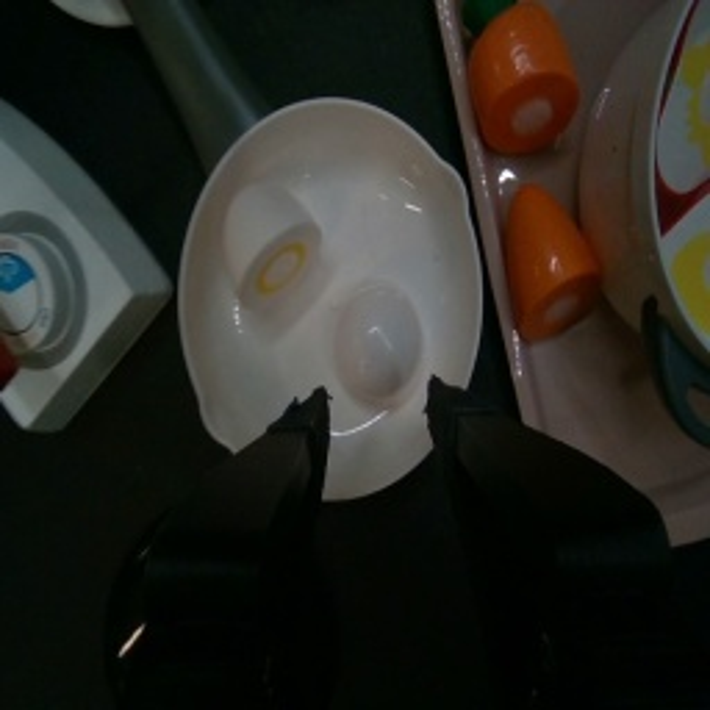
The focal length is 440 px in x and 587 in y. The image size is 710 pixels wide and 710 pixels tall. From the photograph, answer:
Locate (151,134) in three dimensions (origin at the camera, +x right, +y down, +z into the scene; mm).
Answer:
(-95, -78, 202)

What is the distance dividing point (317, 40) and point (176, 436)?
0.155 metres

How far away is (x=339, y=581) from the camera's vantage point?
0.211m

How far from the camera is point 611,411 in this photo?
0.198m

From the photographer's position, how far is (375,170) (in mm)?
183

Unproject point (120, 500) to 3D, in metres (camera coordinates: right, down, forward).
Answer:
(-0.117, 0.054, 0.217)

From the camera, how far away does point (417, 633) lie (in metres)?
0.211

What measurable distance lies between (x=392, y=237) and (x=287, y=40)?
3.30 inches

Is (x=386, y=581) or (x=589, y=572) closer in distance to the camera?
(x=589, y=572)

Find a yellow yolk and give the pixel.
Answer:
(278, 267)

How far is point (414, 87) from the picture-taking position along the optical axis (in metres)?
0.194

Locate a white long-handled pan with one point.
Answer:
[248, 195]

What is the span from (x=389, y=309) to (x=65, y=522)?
0.183m

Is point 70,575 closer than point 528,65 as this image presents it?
No

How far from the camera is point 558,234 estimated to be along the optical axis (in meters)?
0.169

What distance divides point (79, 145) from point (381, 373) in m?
0.163

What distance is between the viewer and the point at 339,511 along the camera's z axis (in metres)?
0.208

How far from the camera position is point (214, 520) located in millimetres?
77

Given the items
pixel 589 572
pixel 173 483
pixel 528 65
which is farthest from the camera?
pixel 173 483
